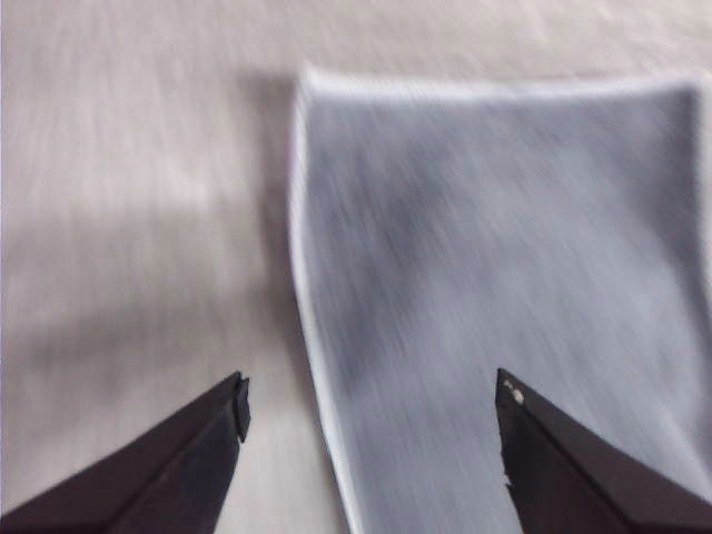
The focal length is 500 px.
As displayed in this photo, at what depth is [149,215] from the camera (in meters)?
0.153

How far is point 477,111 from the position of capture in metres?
0.218

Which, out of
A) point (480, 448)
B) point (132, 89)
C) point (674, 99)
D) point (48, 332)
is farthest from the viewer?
point (674, 99)

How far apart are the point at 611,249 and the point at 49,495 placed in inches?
9.29

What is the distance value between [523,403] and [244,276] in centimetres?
9.5

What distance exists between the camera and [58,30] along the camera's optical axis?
0.150 metres

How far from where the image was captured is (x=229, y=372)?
155 mm

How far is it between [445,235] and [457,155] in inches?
1.40

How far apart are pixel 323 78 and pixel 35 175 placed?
9.9 cm

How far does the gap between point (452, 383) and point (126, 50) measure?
0.157m

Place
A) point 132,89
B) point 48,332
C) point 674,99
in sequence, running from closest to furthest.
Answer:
1. point 48,332
2. point 132,89
3. point 674,99

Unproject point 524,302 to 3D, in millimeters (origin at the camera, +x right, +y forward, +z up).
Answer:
(64, 212, -15)

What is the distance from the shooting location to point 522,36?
0.238 metres

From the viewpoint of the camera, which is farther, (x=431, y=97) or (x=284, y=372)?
(x=431, y=97)

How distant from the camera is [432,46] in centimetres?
21.3

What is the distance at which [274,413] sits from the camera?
6.27 inches

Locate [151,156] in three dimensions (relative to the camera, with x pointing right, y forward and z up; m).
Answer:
(-0.067, 0.156, 0.034)

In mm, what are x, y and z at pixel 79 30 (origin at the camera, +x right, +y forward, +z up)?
(-87, 152, 71)

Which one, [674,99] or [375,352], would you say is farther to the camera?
[674,99]

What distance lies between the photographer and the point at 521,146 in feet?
0.742

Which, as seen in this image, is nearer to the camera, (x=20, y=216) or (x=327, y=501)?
(x=20, y=216)

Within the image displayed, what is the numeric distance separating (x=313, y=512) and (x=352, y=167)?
0.117 m

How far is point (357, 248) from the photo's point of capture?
0.597ft
